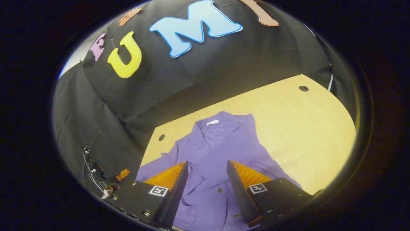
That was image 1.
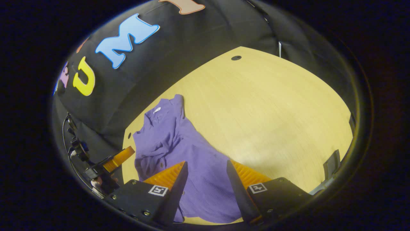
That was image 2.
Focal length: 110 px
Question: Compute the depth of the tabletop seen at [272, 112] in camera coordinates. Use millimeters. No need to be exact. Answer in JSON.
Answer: {"value_mm": 216}

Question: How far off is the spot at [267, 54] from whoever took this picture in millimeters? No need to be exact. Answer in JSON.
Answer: {"value_mm": 334}

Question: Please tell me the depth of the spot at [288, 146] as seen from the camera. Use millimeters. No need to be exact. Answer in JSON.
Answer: {"value_mm": 156}

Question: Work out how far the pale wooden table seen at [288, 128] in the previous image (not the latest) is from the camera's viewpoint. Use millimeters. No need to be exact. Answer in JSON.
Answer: {"value_mm": 264}

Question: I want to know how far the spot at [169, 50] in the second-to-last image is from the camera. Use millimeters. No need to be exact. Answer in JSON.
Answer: {"value_mm": 357}

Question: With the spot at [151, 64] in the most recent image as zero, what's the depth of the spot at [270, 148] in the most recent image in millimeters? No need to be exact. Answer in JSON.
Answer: {"value_mm": -252}

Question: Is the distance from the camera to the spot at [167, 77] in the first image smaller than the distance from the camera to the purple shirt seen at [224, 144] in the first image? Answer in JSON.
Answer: {"value": false}

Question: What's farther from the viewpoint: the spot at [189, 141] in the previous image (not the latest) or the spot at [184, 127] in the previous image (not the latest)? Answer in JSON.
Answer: {"value": "spot at [184, 127] in the previous image (not the latest)"}

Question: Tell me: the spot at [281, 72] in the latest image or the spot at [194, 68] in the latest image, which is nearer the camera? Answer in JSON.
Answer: {"value": "spot at [281, 72] in the latest image"}

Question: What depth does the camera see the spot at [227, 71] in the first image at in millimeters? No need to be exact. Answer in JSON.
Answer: {"value_mm": 435}

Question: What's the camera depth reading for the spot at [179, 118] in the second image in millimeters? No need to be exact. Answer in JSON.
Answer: {"value_mm": 358}

